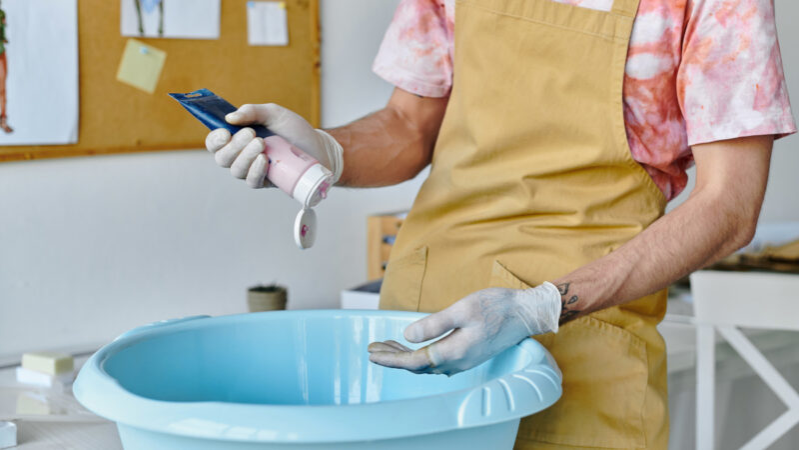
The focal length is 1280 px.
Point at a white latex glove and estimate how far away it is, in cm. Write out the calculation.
Position in the image: (472, 330)
Edge pixels: (375, 362), (560, 300)
Apparent size = √((560 - 375)² + (362 - 300)²) = 195 px
Physical size ≈ 20.8 cm
Depth = focal length · physical size / apparent size = 1280 · 20.8 / 195 = 136.5 cm
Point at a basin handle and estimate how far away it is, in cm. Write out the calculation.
Position in the image: (514, 391)
Edge pixels: (457, 422), (556, 366)
Apparent size = √((556 - 457)² + (422 - 366)²) = 114 px
Physical size ≈ 10.4 cm
Depth = focal length · physical size / apparent size = 1280 · 10.4 / 114 = 116.8 cm
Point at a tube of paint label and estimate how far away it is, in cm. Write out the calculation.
Position in the image: (277, 149)
Edge pixels: (171, 95), (325, 193)
Apparent size = √((325 - 171)² + (193 - 95)²) = 183 px
Physical size ≈ 20.6 cm
Depth = focal length · physical size / apparent size = 1280 · 20.6 / 183 = 144.1 cm
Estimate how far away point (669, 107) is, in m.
1.586
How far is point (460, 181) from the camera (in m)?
1.699
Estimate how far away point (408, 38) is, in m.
1.778
